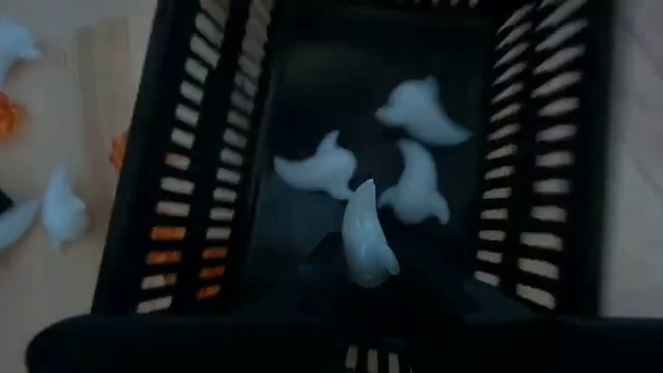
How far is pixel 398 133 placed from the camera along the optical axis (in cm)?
13.4

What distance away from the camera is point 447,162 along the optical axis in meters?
0.130

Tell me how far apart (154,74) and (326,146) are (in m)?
0.064

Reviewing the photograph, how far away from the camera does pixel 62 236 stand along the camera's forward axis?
14.0 cm

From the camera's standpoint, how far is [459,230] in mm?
122

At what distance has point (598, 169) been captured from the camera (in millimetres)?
72

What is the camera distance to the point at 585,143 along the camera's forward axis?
75 mm

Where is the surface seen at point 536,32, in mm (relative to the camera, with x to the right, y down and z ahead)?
(62, -48, 104)

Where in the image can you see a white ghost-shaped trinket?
(365, 240)

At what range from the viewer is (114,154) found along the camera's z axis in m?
0.150

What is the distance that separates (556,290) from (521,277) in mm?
15

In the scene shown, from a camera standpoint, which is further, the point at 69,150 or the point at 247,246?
the point at 69,150

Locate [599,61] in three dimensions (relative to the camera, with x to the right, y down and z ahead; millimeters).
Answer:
(61, -29, 77)

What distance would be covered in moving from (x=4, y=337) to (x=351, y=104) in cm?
16.7

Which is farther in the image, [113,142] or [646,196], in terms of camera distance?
[113,142]

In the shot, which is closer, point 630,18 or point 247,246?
point 247,246

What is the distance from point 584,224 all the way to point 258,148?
10.8 centimetres

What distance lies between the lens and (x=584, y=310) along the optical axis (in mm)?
70
